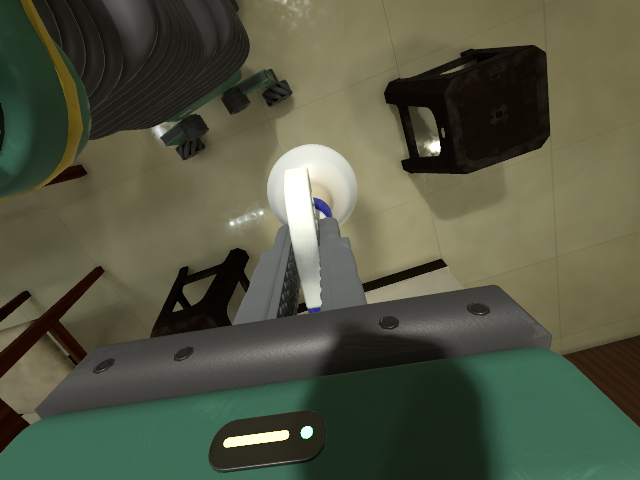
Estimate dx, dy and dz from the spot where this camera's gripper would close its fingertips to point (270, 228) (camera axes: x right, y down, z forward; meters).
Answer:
(-0.256, -0.060, 1.323)

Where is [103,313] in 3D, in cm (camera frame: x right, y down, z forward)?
(-129.9, 44.1, 170.9)

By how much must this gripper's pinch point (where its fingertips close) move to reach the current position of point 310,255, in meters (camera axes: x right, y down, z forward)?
(0.001, 0.009, -0.037)

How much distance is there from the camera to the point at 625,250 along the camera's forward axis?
1582mm

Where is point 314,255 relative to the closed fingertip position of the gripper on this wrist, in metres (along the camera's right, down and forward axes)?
(0.003, 0.009, -0.037)

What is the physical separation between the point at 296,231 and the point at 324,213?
56mm

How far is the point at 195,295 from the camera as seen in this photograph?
1667 millimetres

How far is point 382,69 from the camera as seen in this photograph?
122.8cm

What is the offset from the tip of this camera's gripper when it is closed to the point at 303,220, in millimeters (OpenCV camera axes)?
(-2, -9, -41)

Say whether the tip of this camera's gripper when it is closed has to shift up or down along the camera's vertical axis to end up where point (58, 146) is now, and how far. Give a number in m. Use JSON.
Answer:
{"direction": "up", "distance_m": 0.087}

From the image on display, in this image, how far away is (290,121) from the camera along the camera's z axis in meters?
1.305

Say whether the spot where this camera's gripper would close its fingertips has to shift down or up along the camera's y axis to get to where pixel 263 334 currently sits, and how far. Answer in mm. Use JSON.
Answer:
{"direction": "down", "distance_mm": 25}

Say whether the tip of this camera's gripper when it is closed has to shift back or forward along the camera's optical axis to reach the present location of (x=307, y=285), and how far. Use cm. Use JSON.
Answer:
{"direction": "back", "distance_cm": 3.0}

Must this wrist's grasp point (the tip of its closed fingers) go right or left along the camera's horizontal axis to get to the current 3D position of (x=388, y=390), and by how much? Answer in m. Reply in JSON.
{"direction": "right", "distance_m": 0.018}

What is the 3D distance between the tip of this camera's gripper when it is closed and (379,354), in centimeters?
13.0

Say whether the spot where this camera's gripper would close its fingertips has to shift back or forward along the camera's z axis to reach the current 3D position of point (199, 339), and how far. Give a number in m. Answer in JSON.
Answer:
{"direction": "back", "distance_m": 0.112}

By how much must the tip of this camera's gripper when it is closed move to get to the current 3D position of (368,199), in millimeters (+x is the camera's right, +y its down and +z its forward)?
(253, -205, 1267)

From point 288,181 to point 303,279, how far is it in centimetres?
5.3

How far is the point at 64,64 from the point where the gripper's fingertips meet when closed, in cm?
29.5
